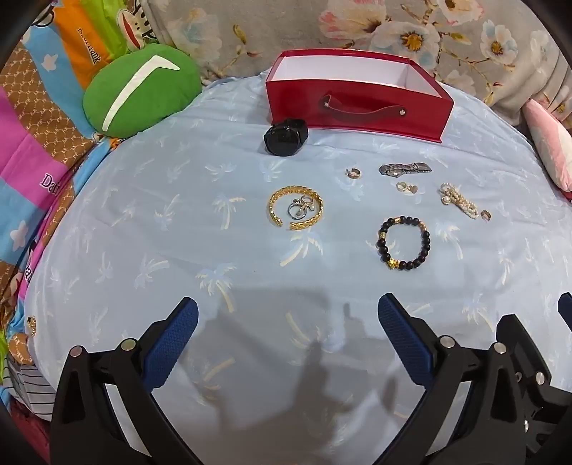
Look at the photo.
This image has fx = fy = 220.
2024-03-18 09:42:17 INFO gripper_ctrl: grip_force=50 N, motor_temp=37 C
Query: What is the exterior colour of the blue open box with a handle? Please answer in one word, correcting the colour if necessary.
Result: Red
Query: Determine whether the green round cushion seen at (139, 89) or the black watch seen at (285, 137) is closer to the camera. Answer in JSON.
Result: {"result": "black watch"}
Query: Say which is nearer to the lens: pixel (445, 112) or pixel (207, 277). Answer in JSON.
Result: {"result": "pixel (207, 277)"}
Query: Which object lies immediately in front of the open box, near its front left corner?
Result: A black watch lies immediately in front of the open box.
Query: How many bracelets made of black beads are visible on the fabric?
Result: One bracelet
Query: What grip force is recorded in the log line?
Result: 50 N
